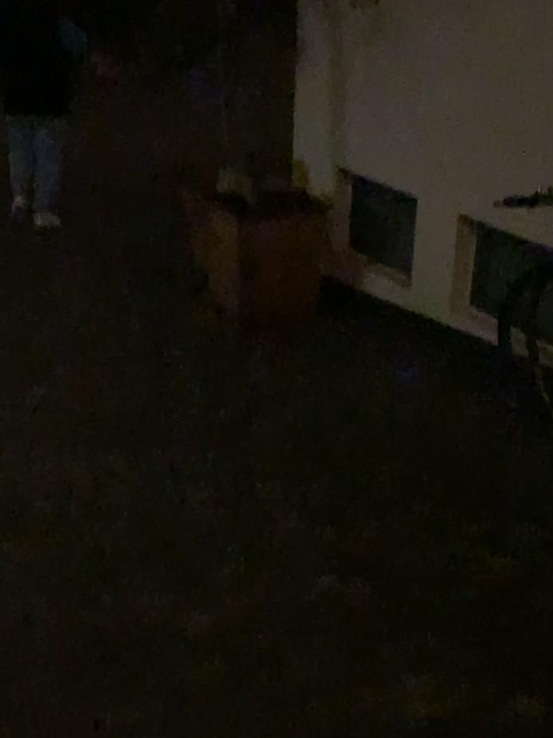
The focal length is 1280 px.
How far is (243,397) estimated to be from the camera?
16.3 ft

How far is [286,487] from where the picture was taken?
3.98 metres

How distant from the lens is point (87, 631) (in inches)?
117

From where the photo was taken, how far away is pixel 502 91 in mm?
4987

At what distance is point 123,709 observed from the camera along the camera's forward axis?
264cm

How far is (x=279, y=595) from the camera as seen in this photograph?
10.5 ft
